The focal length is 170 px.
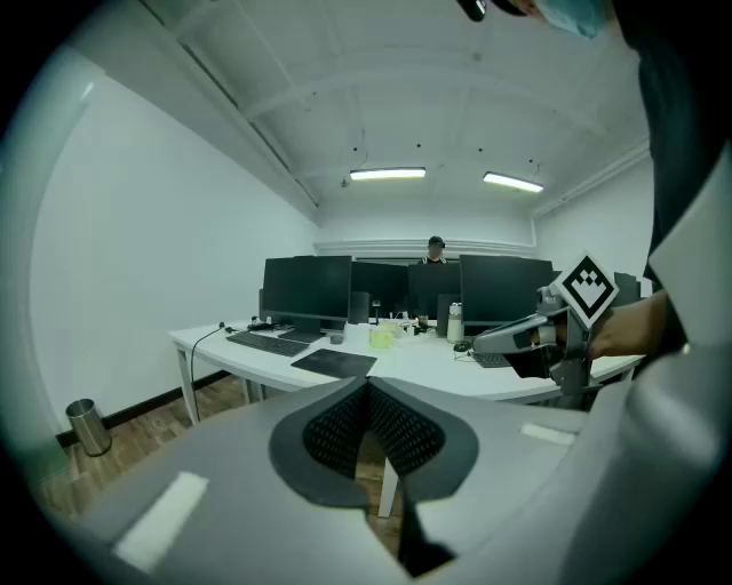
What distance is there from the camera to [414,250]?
3511mm

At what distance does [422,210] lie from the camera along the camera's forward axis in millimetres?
3556

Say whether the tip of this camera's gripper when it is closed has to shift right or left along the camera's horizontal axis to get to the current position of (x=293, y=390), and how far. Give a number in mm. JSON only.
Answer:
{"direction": "left", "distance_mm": 220}

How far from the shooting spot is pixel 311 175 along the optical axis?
9.878ft

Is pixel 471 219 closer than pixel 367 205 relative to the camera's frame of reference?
Yes

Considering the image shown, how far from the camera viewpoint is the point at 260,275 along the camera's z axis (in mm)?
2179

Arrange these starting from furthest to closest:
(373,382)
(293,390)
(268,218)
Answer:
(268,218) → (293,390) → (373,382)

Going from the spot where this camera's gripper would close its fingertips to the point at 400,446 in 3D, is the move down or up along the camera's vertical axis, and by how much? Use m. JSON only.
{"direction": "down", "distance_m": 0.028}

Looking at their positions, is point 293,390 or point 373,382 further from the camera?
point 293,390

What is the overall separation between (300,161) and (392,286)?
3.378 metres

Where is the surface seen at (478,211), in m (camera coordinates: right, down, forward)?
(2.558, -1.815, 3.272)

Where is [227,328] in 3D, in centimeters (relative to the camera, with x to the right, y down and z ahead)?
(-76.8, 20.3, 79.9)

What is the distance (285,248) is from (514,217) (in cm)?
493.2

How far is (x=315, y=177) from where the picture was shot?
10.953ft

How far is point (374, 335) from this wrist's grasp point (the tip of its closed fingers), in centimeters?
68.2

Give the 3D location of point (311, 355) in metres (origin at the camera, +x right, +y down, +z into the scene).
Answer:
(-0.206, 0.247, 0.626)

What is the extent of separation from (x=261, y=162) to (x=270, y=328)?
265.9 centimetres

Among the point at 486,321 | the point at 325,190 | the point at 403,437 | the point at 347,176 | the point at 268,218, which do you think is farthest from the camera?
the point at 325,190

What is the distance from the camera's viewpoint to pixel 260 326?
37.39 inches

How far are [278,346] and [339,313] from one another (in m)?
0.313

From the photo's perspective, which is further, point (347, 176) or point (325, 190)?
point (325, 190)

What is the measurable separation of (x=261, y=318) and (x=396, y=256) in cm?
301.1

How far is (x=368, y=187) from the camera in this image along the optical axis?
3.588 m

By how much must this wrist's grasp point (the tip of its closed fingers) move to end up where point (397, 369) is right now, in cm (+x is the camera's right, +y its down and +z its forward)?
(10.1, 20.8, 43.6)

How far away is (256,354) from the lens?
578mm

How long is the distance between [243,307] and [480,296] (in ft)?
7.686

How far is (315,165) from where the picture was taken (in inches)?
113.39
